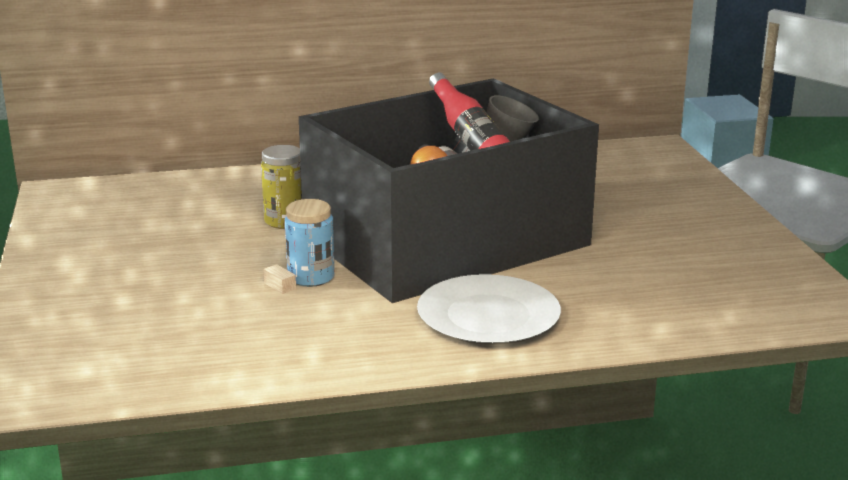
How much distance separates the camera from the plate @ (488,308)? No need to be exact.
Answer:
6 ft
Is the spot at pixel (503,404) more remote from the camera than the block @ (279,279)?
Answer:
yes
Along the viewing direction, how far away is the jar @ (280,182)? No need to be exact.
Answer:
7 ft
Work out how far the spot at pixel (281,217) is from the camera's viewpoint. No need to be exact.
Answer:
7 ft
